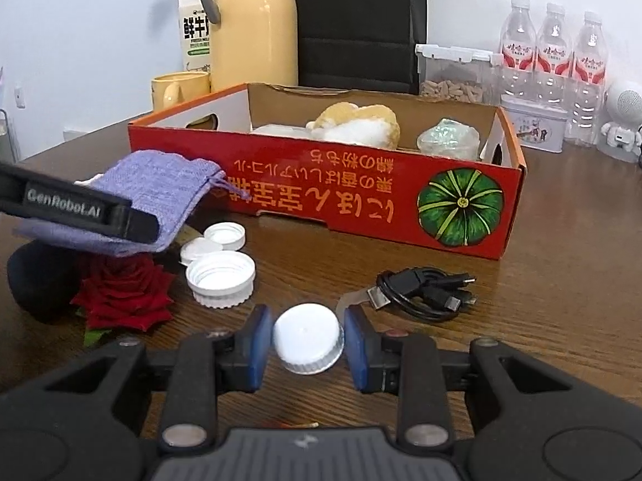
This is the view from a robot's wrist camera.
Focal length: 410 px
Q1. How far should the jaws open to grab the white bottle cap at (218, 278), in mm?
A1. 40 millimetres

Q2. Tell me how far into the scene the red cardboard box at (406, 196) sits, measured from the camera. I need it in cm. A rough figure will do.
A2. 27 centimetres

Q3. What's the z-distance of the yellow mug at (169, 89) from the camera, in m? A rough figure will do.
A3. 0.55 metres

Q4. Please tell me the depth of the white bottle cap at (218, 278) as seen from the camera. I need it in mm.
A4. 231 millimetres

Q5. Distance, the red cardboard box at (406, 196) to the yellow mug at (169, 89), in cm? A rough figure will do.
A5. 42 centimetres

